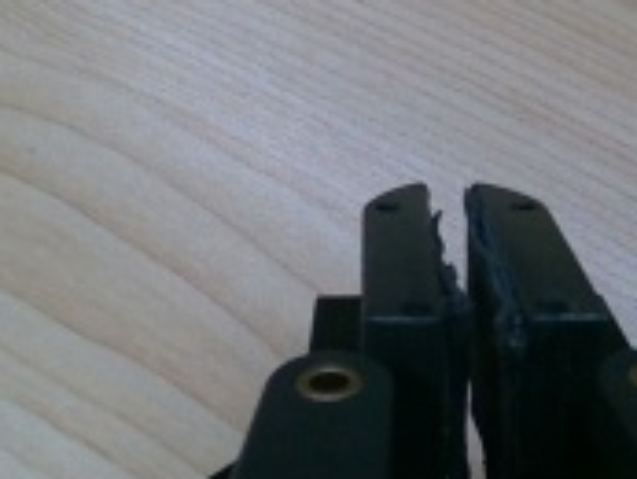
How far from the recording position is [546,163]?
14.9 cm

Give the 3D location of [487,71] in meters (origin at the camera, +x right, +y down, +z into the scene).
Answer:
(0.035, -0.034, 0.159)

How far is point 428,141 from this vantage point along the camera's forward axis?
0.153 metres

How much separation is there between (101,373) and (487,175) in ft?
0.255

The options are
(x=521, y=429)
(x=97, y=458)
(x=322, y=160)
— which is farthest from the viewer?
(x=322, y=160)

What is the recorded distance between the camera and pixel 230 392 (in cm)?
13.6

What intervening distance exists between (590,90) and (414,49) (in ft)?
0.121

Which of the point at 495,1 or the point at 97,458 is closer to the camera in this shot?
the point at 97,458

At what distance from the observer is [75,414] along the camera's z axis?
13.7cm

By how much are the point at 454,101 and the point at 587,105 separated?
0.086 ft

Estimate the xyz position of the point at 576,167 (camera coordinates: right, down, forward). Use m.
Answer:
(0.049, -0.014, 0.148)

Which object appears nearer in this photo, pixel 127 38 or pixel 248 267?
pixel 248 267

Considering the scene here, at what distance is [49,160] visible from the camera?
0.159m

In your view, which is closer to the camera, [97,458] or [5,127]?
[97,458]

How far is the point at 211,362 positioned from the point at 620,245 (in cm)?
7.5

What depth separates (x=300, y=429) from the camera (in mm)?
66

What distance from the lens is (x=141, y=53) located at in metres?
0.168

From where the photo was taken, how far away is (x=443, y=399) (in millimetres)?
77

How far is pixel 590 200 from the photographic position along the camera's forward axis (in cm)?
14.5

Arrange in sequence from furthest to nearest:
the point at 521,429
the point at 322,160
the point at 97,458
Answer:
the point at 322,160 > the point at 97,458 > the point at 521,429

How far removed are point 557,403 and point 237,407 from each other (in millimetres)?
72

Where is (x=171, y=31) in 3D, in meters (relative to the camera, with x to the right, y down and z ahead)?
(-0.031, -0.044, 0.170)
